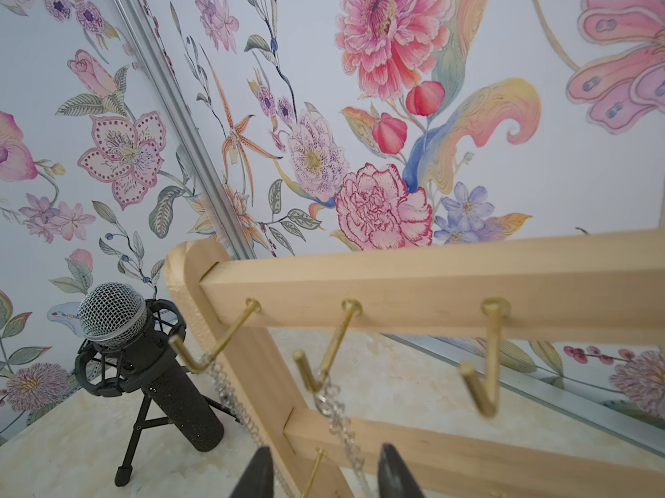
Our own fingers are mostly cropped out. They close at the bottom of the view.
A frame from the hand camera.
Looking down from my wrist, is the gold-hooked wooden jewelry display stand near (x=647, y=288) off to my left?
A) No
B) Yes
A) No
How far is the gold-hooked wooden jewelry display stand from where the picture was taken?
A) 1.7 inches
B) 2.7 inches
B) 2.7 inches
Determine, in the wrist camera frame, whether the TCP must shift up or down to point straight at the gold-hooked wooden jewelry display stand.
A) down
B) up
B) up
